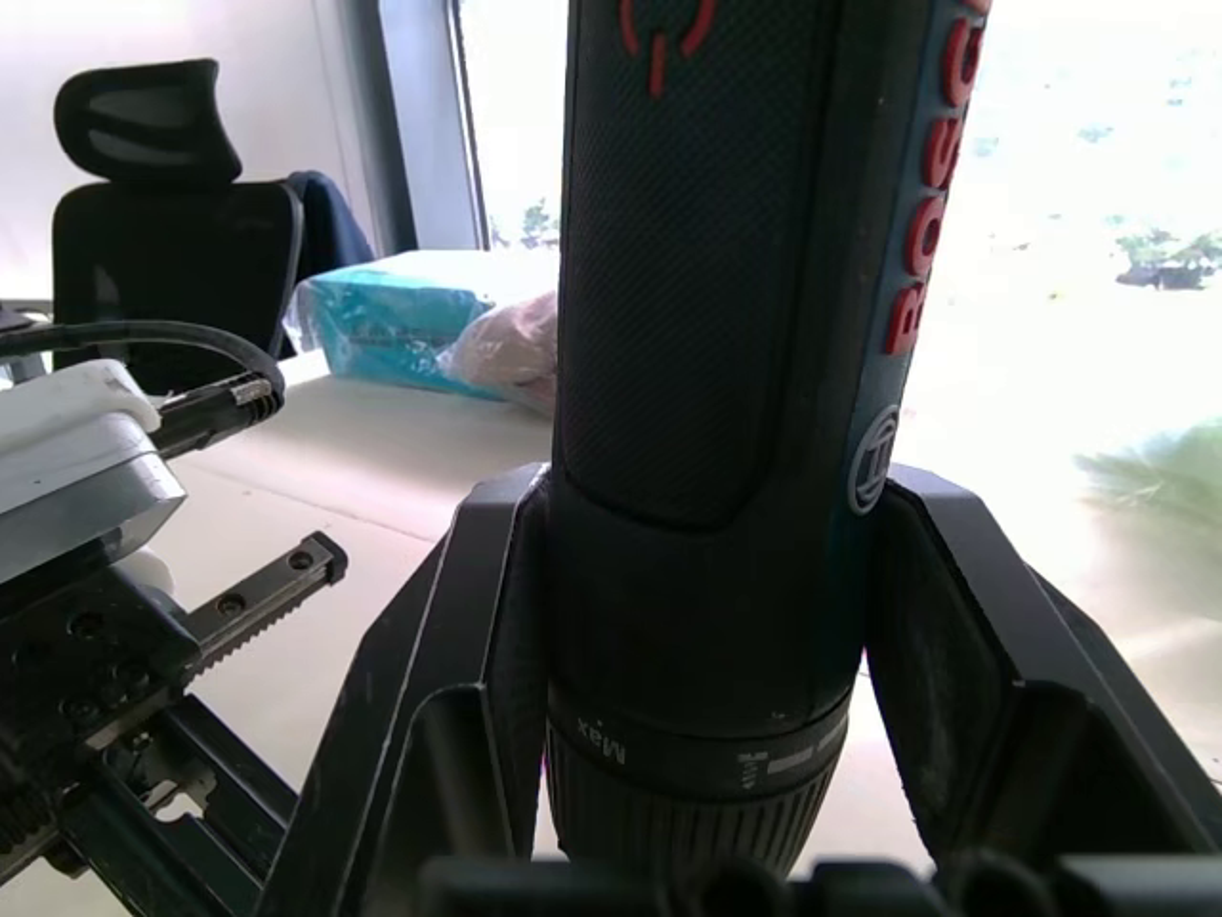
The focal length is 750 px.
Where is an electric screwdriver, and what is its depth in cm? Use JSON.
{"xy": [760, 151], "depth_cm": 5.7}
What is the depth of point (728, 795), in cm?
8.1
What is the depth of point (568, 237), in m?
0.070
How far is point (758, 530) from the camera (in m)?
0.068
